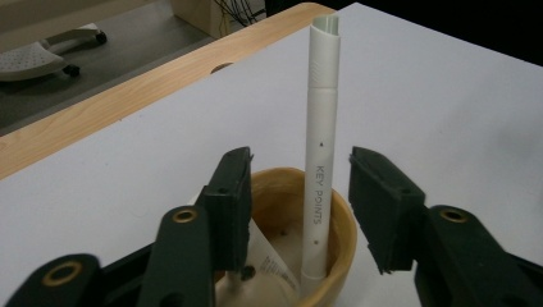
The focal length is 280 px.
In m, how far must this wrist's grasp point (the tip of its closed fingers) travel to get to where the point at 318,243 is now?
0.041

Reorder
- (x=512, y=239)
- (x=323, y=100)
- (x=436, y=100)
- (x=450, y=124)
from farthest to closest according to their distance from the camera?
(x=436, y=100)
(x=450, y=124)
(x=512, y=239)
(x=323, y=100)

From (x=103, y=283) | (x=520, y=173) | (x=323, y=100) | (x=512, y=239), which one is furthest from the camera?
(x=520, y=173)

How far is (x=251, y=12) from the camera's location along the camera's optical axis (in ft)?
5.695

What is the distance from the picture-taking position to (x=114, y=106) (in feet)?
1.097

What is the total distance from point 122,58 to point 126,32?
31.7cm

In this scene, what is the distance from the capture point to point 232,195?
73 mm

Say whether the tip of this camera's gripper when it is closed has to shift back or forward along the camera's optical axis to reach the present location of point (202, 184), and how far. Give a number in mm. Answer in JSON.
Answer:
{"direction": "forward", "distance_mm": 119}

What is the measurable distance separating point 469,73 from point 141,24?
1956mm

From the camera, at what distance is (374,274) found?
18.1 cm

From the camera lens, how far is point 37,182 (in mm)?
238

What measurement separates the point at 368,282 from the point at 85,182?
0.238 meters

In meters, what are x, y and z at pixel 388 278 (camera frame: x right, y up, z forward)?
(0.077, -0.082, 0.180)

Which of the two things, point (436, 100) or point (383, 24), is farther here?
point (383, 24)

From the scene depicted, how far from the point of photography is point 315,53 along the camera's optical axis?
11.0 cm

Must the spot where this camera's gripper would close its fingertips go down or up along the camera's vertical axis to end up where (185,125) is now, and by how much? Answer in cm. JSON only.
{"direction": "up", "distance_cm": 3.4}

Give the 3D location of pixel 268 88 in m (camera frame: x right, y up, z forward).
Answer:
(-0.003, 0.073, 0.315)

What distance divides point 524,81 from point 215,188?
15.43 inches

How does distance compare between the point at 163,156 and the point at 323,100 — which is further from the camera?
the point at 163,156

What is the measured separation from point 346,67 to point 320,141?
9.99 inches

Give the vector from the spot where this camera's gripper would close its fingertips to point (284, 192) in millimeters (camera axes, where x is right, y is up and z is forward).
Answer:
(-3, -15, 37)

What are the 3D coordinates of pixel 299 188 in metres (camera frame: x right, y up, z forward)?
(0.015, -0.019, 0.145)

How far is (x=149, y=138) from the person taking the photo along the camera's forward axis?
26.8 centimetres

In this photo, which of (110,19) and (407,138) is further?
(110,19)

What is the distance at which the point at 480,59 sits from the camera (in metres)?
0.341

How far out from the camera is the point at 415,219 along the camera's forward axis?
0.071 m

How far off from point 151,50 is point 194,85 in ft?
4.805
